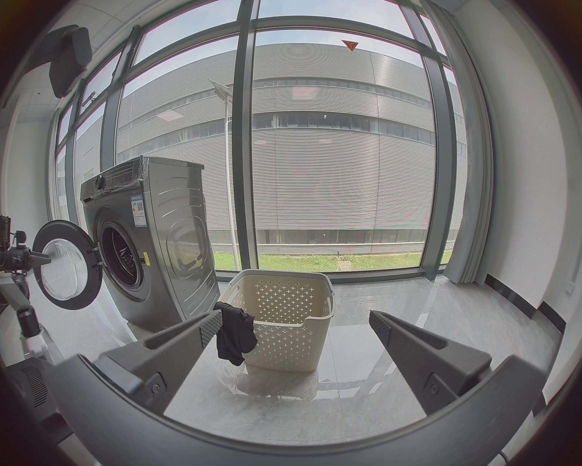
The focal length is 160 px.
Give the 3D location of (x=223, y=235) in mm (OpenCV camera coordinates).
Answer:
(-503, 14, 1111)

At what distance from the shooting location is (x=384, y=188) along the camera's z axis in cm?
98.0

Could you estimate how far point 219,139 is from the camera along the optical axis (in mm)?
907

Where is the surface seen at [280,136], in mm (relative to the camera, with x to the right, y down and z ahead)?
(-66, -606, 890)

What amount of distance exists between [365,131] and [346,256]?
888mm

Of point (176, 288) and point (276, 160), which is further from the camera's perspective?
point (276, 160)

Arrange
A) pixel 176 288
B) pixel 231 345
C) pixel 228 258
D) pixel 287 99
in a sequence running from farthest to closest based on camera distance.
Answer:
pixel 228 258, pixel 287 99, pixel 176 288, pixel 231 345

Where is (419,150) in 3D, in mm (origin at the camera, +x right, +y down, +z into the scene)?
(941, -611, 880)

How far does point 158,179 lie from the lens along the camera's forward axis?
0.442 m

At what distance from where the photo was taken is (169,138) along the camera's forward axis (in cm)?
88.9

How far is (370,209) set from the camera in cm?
102.8

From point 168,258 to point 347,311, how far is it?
0.956m

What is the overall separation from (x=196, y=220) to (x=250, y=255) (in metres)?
0.428

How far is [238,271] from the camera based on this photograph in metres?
1.205

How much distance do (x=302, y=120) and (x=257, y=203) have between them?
1.977 ft

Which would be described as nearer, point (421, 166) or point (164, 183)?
point (164, 183)

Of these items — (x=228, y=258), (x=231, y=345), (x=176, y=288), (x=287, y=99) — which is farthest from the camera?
(x=228, y=258)

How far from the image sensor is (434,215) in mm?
1007

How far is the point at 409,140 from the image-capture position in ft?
2.824

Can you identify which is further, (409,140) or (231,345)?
(409,140)

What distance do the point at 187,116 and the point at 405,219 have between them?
180.3 cm

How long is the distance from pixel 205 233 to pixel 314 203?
27.25 inches

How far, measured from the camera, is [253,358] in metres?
0.517
